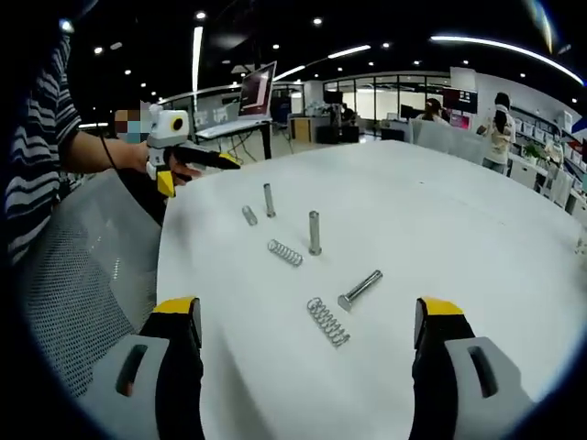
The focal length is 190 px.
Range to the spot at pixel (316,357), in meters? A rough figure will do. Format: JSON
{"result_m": 0.13}

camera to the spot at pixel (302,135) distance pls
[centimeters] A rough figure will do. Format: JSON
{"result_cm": 470}

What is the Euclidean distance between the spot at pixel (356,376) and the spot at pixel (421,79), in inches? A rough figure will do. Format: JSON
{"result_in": 231}

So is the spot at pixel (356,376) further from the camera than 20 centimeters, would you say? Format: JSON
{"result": false}

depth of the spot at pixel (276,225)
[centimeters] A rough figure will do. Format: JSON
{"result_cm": 31}

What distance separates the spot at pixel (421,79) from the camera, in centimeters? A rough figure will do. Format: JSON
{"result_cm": 339}

